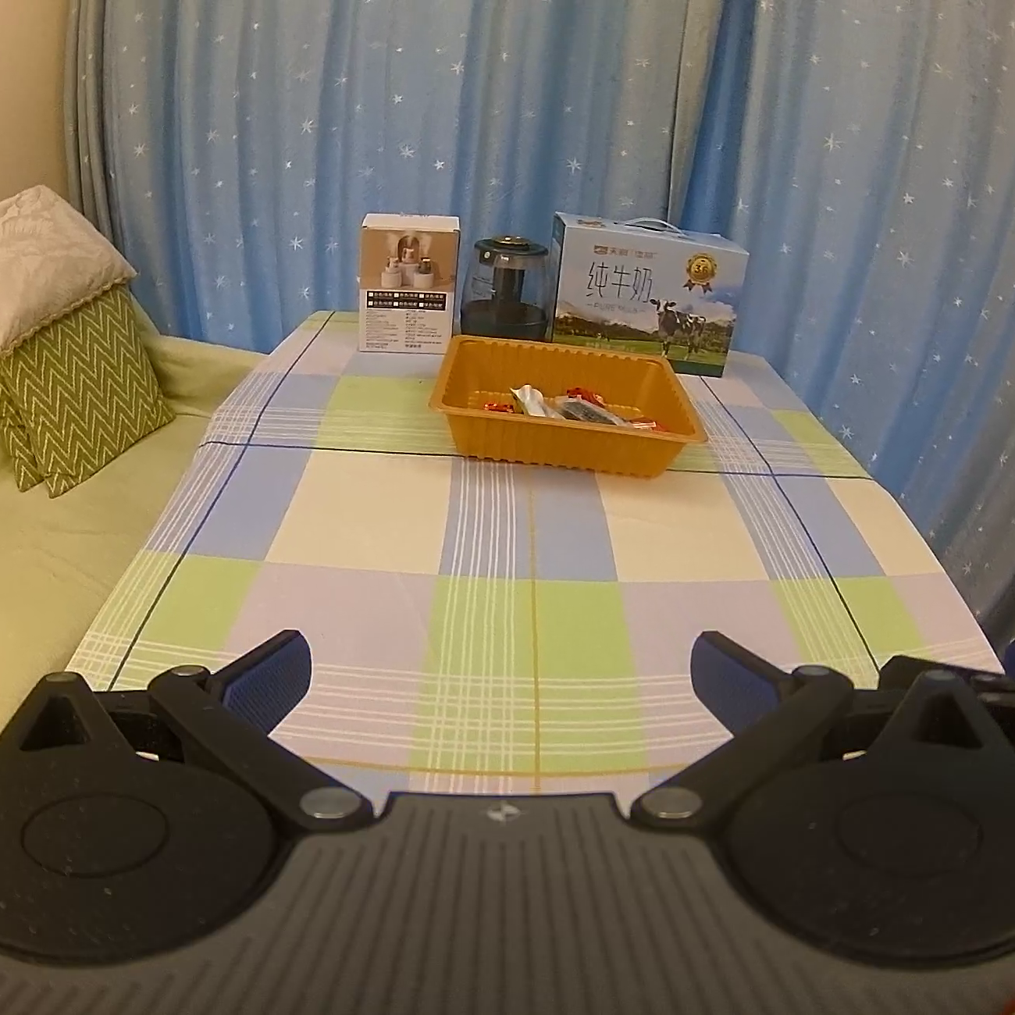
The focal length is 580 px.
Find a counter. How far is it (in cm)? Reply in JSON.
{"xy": [533, 532], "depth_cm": 51.4}
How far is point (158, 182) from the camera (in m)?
1.102
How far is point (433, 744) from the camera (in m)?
0.337
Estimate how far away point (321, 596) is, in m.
0.429
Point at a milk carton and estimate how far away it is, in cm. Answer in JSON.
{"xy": [641, 293], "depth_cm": 76.6}
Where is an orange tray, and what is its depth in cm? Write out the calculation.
Location: (563, 453)
Opposite edges: (433, 390), (699, 422)
Apparent size = sqrt((699 - 433)^2 + (422 - 390)^2) = 268 px
True size: about 27.0 cm
Distance = focal length * true size / apparent size = 580 * 27.0 / 268 = 58.4 cm
